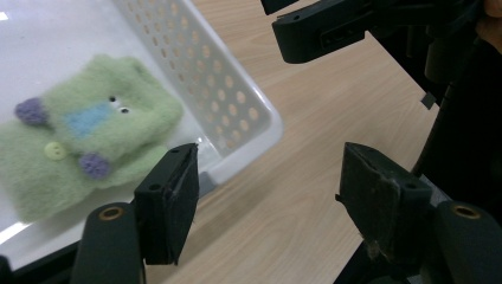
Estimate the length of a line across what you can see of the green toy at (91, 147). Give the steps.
True size ≈ 7.0 cm
Opposite edges: (53, 87), (115, 185)
Size in pixels = √((115 − 53)² + (185 − 87)²) = 116 px
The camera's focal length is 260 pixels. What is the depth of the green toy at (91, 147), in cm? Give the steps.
Distance = focal length × true size ÷ size in pixels = 260 × 7.0 ÷ 116 = 15.7 cm
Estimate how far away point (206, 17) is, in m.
0.315
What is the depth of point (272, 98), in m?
0.296
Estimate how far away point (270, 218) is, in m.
0.225
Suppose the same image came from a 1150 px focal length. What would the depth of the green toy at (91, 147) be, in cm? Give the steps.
Distance = focal length × true size ÷ size in pixels = 1150 × 7.0 ÷ 116 = 69.4 cm
